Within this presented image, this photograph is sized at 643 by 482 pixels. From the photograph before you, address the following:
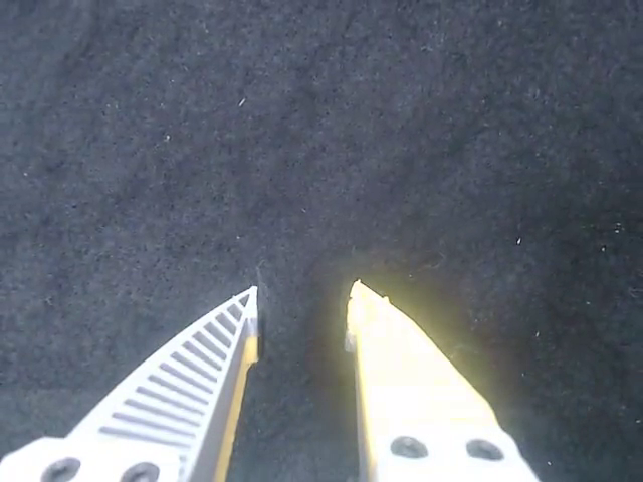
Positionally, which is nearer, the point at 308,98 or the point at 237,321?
the point at 237,321

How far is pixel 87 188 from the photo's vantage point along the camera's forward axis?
0.516 ft

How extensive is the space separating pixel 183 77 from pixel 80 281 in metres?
0.08

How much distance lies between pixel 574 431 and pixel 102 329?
15.8cm

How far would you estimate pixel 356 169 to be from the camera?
15.4 centimetres

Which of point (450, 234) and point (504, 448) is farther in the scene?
point (450, 234)

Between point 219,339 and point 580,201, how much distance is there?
0.403 feet

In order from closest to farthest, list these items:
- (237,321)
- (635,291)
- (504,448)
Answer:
(504,448)
(237,321)
(635,291)

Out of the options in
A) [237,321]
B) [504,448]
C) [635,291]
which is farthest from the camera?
[635,291]

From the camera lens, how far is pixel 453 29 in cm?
15.4

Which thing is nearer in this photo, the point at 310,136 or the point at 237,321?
the point at 237,321

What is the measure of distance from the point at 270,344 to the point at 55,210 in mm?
87

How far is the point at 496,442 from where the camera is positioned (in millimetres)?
76

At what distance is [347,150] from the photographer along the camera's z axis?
0.15 m

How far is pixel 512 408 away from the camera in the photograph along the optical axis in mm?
148

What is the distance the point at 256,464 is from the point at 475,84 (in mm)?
145

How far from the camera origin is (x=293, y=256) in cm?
15.3

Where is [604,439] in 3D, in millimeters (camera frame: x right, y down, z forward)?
(95, 66, 147)

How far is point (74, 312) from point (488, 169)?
0.483 feet

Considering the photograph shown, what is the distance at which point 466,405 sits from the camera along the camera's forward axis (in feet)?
0.28

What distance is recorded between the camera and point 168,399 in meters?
0.09

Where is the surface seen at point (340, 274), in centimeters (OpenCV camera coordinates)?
(1.0, 1.3, 15.2)

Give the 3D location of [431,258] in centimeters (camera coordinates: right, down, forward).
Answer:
(4.0, 0.8, 15.1)
